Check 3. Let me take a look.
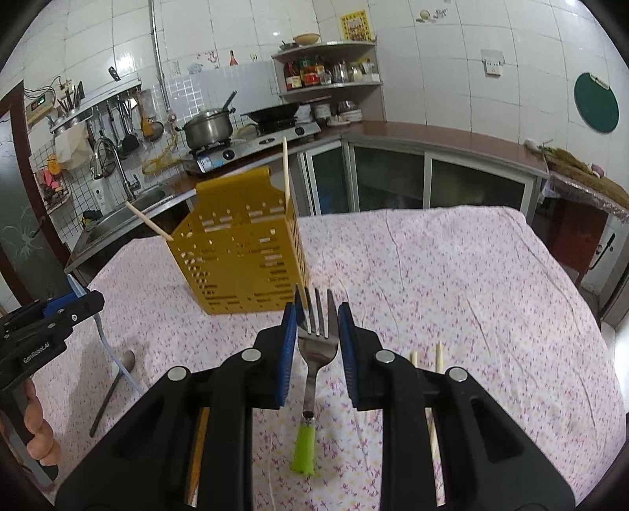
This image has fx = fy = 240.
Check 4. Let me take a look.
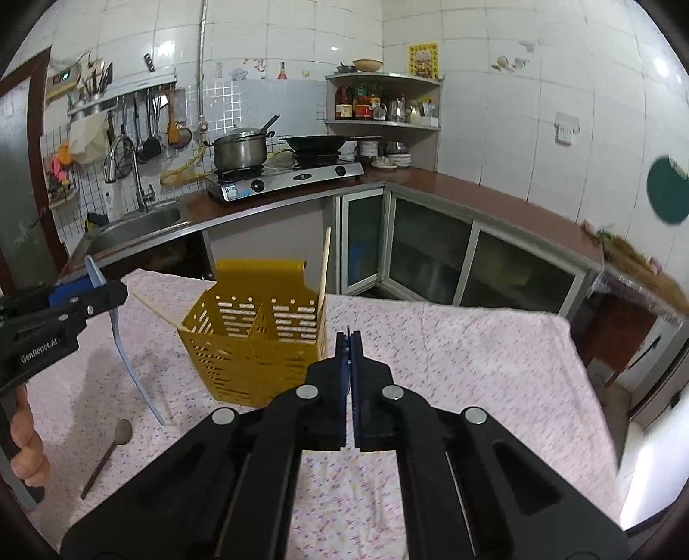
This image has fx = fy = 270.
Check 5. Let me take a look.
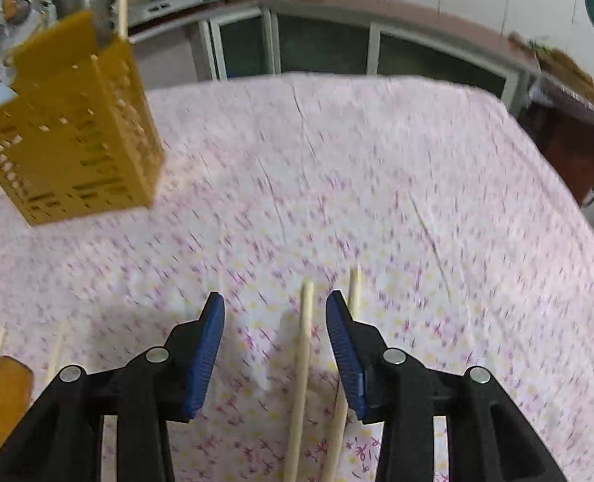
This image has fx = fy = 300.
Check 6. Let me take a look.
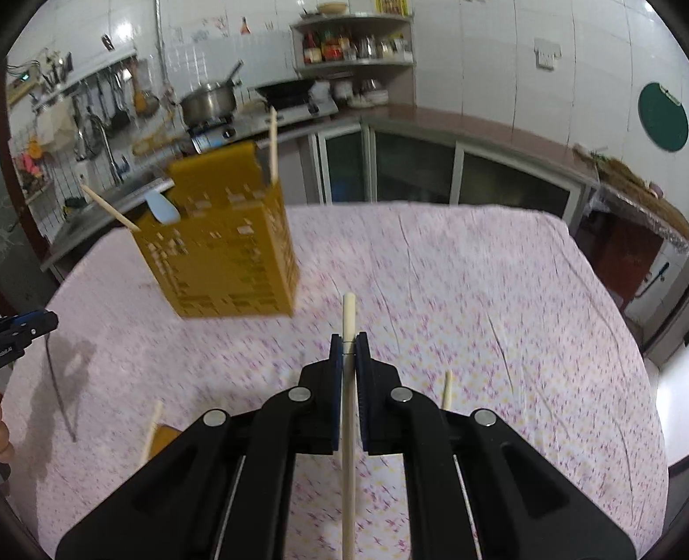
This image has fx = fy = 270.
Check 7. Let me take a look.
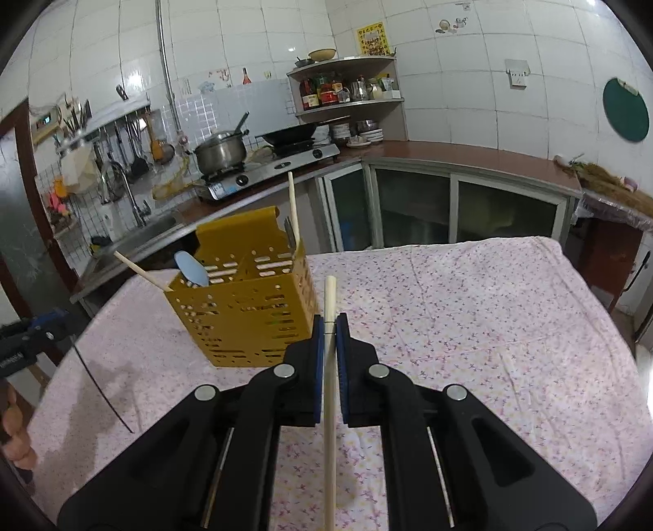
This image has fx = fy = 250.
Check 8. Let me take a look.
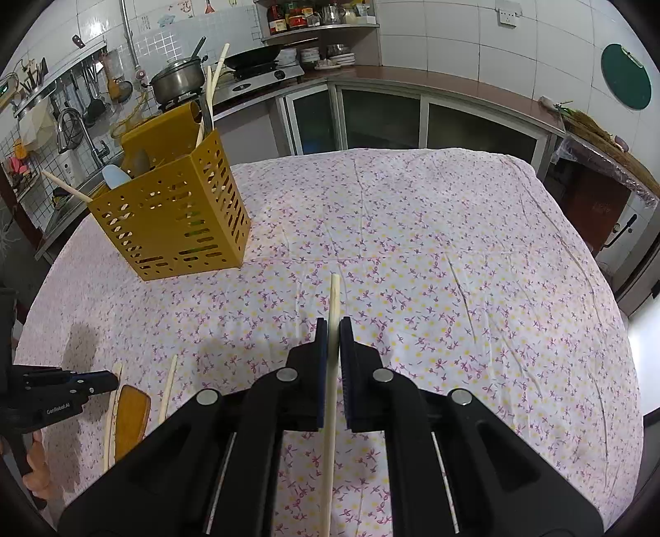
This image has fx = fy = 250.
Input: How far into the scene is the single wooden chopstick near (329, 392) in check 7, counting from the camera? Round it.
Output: It's about 0.11 m away.
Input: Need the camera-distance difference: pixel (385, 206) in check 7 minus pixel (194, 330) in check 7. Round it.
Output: By about 1.13 m.
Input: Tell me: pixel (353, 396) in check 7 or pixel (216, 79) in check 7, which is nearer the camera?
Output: Going with pixel (353, 396) in check 7.
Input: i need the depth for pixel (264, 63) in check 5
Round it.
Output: 1.21 m or so.
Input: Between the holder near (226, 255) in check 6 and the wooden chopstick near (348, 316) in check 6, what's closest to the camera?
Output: The closer one is the wooden chopstick.
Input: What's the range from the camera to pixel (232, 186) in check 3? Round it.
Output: Close to 0.29 m.
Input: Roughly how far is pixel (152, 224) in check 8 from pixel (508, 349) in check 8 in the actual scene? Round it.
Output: My estimate is 0.34 m.
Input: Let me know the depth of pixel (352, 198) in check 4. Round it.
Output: The camera is 1.23 m from pixel (352, 198) in check 4.
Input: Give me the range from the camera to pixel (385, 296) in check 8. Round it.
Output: Its depth is about 0.21 m.
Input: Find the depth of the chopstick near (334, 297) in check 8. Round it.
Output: Estimated at 0.13 m.
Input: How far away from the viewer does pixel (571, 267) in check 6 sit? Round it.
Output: I'd say 0.29 m.
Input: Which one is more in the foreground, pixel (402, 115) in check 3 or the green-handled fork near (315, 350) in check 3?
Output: The closer one is the green-handled fork near (315, 350) in check 3.
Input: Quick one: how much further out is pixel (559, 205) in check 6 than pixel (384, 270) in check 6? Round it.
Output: Pixel (559, 205) in check 6 is farther by 0.39 m.
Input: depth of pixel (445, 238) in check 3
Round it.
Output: Estimated at 0.37 m.
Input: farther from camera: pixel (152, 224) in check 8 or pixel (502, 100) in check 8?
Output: Pixel (502, 100) in check 8 is the more distant one.
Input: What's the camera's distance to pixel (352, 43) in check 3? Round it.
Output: The camera is 1.17 m from pixel (352, 43) in check 3.
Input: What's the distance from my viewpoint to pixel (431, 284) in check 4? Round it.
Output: It's roughly 1.37 m from the lens.
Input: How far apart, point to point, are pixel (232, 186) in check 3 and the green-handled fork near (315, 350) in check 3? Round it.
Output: ~0.25 m
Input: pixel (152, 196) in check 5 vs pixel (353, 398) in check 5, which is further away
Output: Pixel (152, 196) in check 5, I'd say.
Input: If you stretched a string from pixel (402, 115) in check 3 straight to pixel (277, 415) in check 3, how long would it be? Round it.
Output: 1.81 m or so.
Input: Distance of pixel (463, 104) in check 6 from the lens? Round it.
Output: 1.23 m from the camera.
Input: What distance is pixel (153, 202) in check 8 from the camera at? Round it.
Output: Maybe 0.19 m.
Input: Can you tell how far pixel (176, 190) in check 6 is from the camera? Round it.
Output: Pixel (176, 190) in check 6 sits about 0.26 m away.
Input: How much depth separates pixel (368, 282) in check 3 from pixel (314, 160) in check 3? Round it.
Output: That's about 0.91 m.
